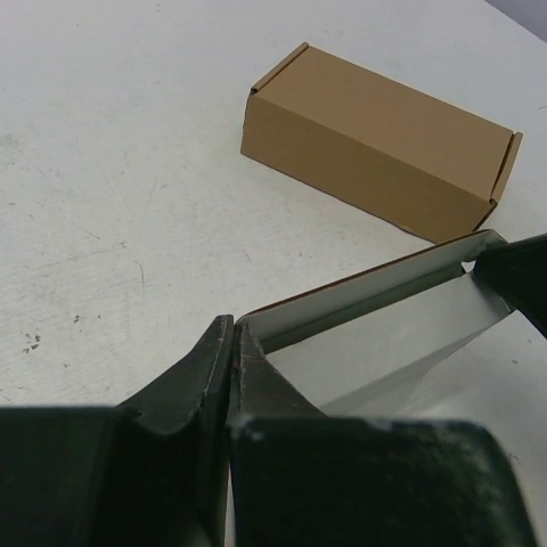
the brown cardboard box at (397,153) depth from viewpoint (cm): 29
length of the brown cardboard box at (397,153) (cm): 18
